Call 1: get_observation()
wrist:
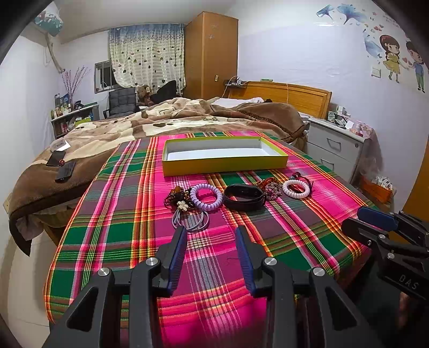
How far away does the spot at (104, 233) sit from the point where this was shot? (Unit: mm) About 184 millimeters
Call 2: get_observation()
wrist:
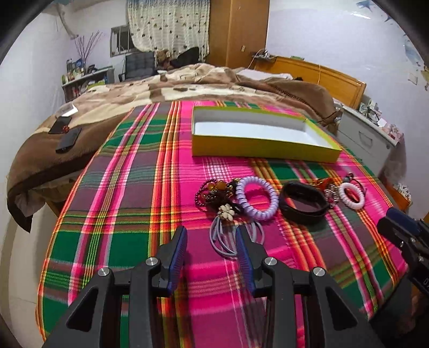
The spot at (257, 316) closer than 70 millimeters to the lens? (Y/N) N
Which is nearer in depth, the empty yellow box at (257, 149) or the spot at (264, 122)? The empty yellow box at (257, 149)
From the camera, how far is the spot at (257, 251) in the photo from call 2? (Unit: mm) About 86 millimeters
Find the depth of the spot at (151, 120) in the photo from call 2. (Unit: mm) About 330 millimeters
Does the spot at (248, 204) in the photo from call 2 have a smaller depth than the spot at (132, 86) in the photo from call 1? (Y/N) Y
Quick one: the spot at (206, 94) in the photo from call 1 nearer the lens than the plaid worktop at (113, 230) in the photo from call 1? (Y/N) N
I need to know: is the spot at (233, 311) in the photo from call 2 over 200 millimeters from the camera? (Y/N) N
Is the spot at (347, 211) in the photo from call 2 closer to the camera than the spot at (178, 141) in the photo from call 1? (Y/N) Y
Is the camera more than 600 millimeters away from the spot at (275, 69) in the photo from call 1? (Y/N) Y
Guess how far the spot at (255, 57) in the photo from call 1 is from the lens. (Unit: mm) About 1561 millimeters
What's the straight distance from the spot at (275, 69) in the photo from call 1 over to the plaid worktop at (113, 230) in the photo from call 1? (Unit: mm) About 1999 millimeters
